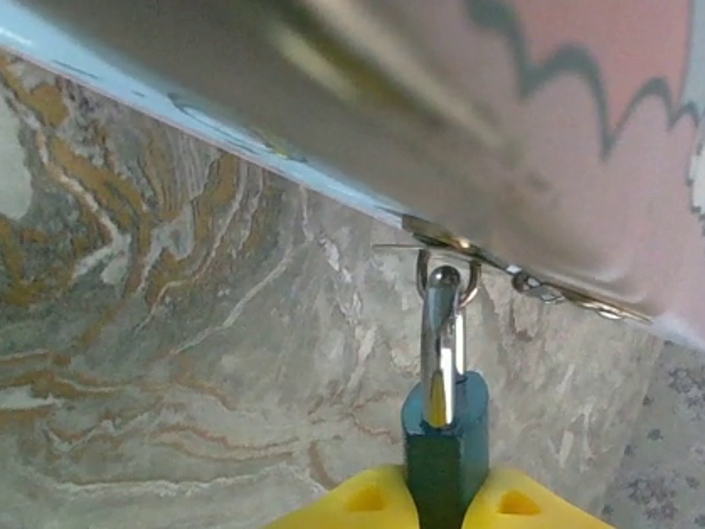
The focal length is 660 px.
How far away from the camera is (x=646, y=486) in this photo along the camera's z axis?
61.0 centimetres

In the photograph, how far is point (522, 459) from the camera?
0.31 meters

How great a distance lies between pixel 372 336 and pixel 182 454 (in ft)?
0.19

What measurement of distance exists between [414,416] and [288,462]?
0.08 meters

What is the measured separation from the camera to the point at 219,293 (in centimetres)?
12.1

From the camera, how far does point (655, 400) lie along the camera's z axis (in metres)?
0.61

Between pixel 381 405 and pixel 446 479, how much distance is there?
0.10 meters

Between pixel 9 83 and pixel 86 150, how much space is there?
0.042ft

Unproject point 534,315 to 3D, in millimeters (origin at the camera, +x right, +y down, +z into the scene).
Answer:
(73, 21, 259)

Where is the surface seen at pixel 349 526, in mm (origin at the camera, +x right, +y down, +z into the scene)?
(0, 29, 74)

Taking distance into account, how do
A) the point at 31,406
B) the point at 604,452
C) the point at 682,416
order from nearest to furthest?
the point at 31,406, the point at 604,452, the point at 682,416

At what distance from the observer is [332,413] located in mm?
163

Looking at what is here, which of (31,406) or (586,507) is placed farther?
(586,507)

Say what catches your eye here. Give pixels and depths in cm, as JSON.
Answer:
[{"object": "tiny blue-bodied padlock", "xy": [443, 438], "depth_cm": 7.7}]

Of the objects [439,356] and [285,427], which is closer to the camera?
[439,356]

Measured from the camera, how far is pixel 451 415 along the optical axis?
7.7cm

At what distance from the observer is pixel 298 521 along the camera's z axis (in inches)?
3.00

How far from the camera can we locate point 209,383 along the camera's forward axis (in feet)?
0.41
